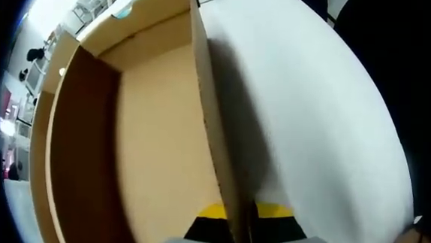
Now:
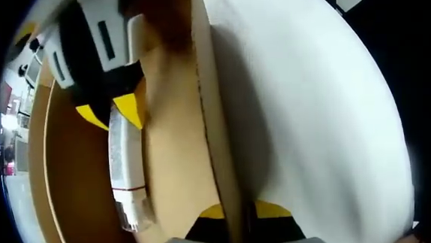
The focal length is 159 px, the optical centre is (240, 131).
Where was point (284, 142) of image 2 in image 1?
[278, 143]
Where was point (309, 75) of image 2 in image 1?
[300, 80]
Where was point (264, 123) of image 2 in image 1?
[259, 126]
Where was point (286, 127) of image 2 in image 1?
[280, 129]
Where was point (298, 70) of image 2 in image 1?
[290, 76]
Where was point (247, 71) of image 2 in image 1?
[242, 79]
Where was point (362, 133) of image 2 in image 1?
[354, 132]
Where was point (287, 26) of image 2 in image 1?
[279, 36]
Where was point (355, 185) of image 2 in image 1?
[351, 182]
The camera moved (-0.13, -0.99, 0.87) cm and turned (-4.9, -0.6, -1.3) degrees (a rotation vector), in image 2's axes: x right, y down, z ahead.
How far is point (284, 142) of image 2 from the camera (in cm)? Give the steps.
Match in image 1: (278, 143)
Lens distortion: small
Without the rotation = (278, 143) rotated by (4.9, 0.6, 1.3) degrees = (280, 130)
Shift in y = 130 − 142 = -12 px
Pixels from centre = 130 − 131 = -1 px
Depth = (focal length × move down − pixels from centre × move ahead) ÷ shift = (159 × (-0.99) − (-1) × 0.87) ÷ (-12) = (-157.41 − (-0.87)) ÷ (-12) = -156.54 ÷ (-12) = 13.0 cm
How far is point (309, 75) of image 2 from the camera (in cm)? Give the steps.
Match in image 1: (300, 80)
Lens distortion: too large to triangulate
Depth ≈ 14.0 cm
